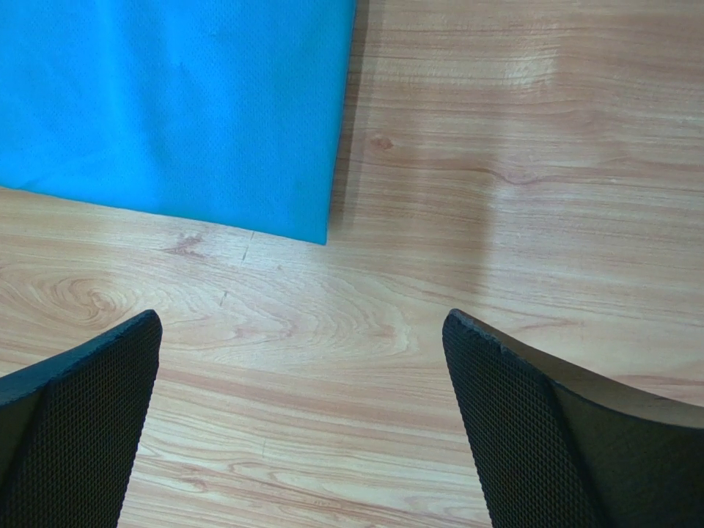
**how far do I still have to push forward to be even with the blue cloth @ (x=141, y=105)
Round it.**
10 cm

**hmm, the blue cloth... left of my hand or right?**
left

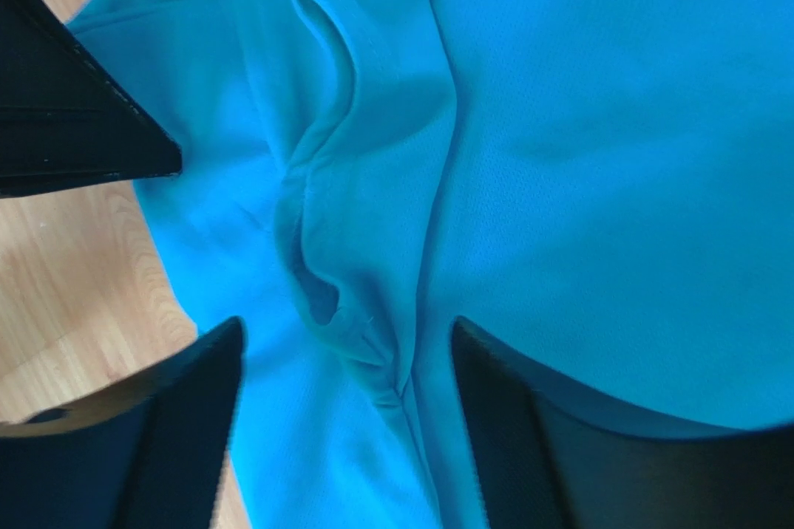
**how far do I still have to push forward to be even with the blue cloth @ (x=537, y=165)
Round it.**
5 cm

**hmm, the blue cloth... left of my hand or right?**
right

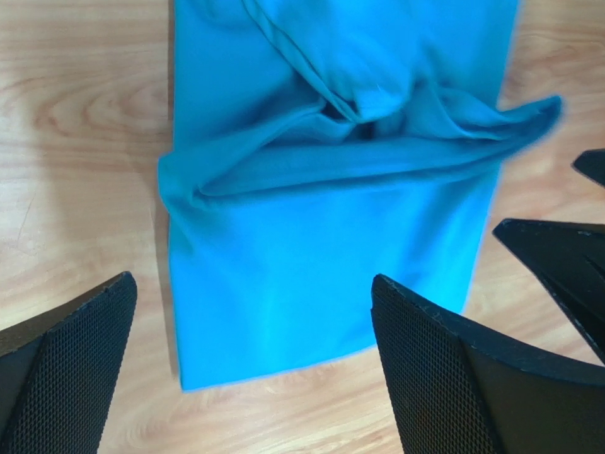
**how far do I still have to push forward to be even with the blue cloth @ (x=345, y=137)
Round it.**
10 cm

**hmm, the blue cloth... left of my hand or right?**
right

